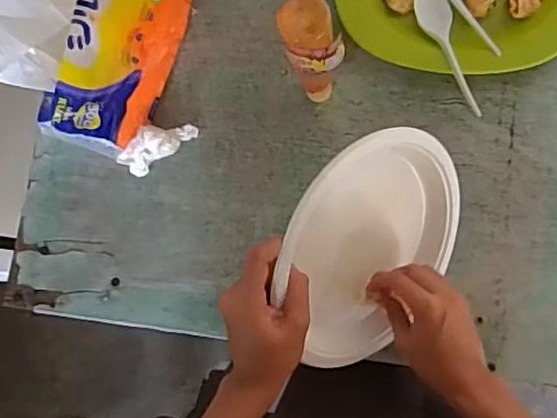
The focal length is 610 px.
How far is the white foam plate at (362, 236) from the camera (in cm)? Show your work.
Edge pixels: (454, 164), (301, 361)
Physical span ≈ 20.6 cm
Span in pixels = sqrt((454 - 301)^2 + (361 - 164)^2) = 249 px
Depth = focal length * physical span / span in pixels = 610 * 20.6 / 249 = 50.5 cm
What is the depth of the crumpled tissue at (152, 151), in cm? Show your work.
Edge pixels: (129, 173), (194, 125)
Physical span ≈ 8.0 cm
Span in pixels = sqrt((194 - 129)^2 + (173 - 125)^2) = 81 px
Depth = focal length * physical span / span in pixels = 610 * 8.0 / 81 = 60.2 cm
